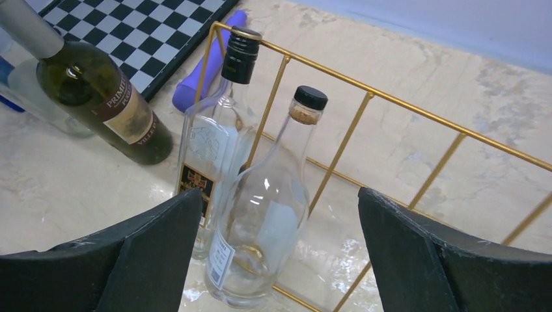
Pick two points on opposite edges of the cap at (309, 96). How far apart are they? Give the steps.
Physical span ≈ 2.8 cm
Edges: (296, 90), (326, 105)
Span in pixels = √((326 - 296)² + (105 - 90)²) = 34 px
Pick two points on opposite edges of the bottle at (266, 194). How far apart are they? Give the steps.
Physical span ≈ 8.2 cm
Edges: (234, 181), (307, 212)
Span in pixels = √((307 - 234)² + (212 - 181)²) = 79 px
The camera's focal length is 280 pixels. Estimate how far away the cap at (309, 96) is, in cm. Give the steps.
Depth = focal length · physical span / span in pixels = 280 · 2.8 / 34 = 23.1 cm
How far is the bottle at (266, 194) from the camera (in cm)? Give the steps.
Depth = focal length · physical span / span in pixels = 280 · 8.2 / 79 = 29.1 cm
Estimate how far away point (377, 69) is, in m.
0.512
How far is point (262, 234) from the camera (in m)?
0.276
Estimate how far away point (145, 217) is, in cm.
10.5
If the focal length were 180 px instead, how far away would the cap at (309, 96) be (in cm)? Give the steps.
Depth = focal length · physical span / span in pixels = 180 · 2.8 / 34 = 14.8 cm
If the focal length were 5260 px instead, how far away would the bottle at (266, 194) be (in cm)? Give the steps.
Depth = focal length · physical span / span in pixels = 5260 · 8.2 / 79 = 546.0 cm
